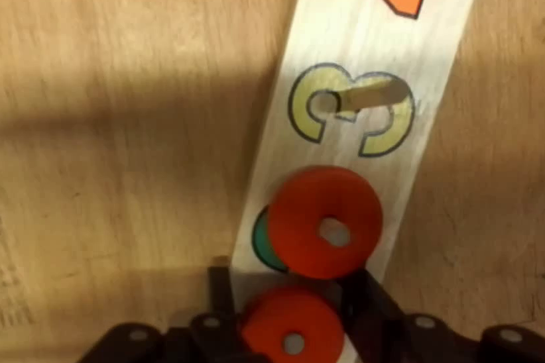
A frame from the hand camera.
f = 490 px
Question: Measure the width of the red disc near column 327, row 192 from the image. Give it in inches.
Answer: 1.4 in

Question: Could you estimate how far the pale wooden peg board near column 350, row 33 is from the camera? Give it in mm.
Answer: It's about 161 mm away.

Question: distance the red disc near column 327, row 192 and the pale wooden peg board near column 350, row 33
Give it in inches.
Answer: Estimated: 2.1 in.

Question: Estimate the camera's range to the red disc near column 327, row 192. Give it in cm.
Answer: Depth: 15.4 cm.

